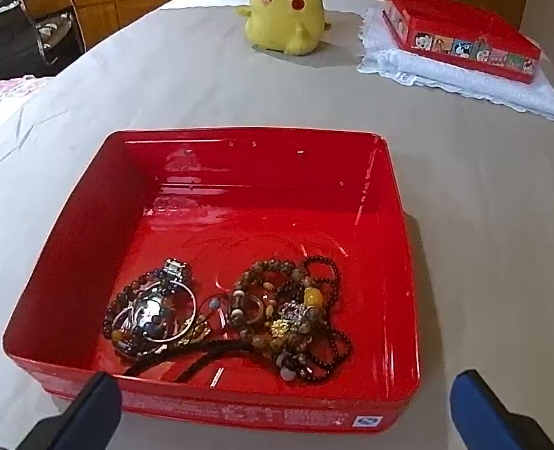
Is it the case that the grey counter at x=514, y=242 is closer to the camera than the red tin at x=75, y=287?
No
Is it the case that pixel x=342, y=296 is closer to the camera than pixel x=298, y=75?
Yes
Is it the case that pixel x=498, y=449 is closer to the camera than pixel x=395, y=303?
Yes
